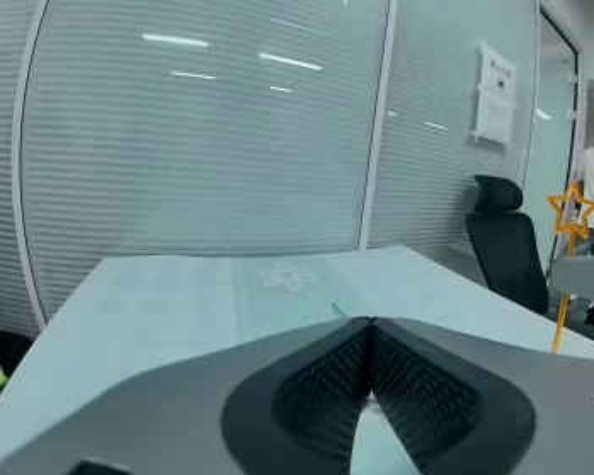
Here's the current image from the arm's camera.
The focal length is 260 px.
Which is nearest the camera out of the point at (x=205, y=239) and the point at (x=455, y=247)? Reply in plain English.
In the comparison between the point at (x=205, y=239) and the point at (x=455, y=247), the closer to the camera is the point at (x=205, y=239).
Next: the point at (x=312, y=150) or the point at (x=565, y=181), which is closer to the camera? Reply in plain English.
Between the point at (x=312, y=150) and the point at (x=565, y=181), the lens is nearest to the point at (x=312, y=150).
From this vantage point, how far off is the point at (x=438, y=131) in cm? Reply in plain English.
The camera sees the point at (x=438, y=131) at a depth of 86 cm.
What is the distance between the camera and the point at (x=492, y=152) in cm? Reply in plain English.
In this image, the depth of the point at (x=492, y=152) is roughly 97 cm.
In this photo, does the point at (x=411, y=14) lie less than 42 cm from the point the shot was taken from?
no
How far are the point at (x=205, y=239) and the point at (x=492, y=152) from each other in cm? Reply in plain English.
A straight line from the point at (x=205, y=239) to the point at (x=492, y=152) would be 130 cm long.
